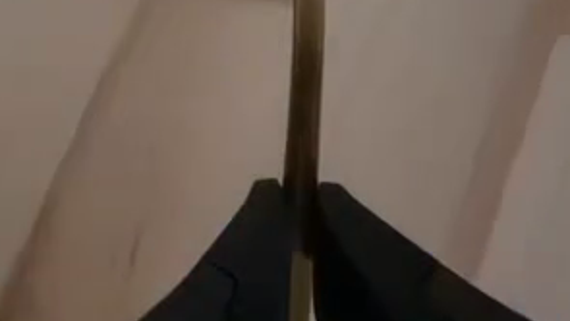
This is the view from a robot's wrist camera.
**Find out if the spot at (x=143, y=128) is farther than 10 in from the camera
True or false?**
false

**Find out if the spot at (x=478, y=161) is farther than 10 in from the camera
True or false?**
false

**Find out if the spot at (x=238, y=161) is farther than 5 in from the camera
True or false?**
true

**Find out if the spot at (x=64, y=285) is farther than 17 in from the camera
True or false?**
false

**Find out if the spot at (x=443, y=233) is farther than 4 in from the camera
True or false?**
true

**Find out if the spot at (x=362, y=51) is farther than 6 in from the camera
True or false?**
true

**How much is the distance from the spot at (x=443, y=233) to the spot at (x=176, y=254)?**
~3.4 in

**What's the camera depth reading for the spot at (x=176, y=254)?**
~7.5 in

